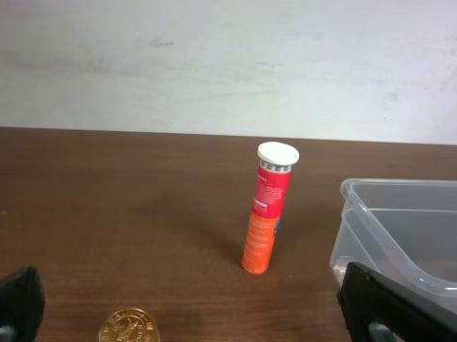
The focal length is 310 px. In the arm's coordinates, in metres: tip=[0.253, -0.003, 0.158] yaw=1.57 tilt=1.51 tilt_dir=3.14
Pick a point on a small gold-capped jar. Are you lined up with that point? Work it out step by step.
Small gold-capped jar: pixel (129, 326)
Where the gripper would land if it went straight down: below the image
Offset right in the image: about -0.036 m
Offset up in the image: about 0.062 m
Image right, in the arm's axes = (cos(yaw), sin(yaw)) = (cos(1.57), sin(1.57)) = (0.001, 1.000)
Image up, in the arm's axes = (-sin(yaw), cos(yaw)) = (-1.000, 0.001)
Move = offset right * image right + offset up * image up = -0.036 * (0.001, 1.000) + 0.062 * (-1.000, 0.001) = (-0.062, -0.036) m
Goal = tip + move = (0.253, -0.003) + (-0.062, -0.036) = (0.191, -0.039) m
Length of the move = sqrt((-0.062)^2 + (-0.036)^2) = 0.072 m
Lined up (within 0.02 m)? 0.072 >= 0.02, so no
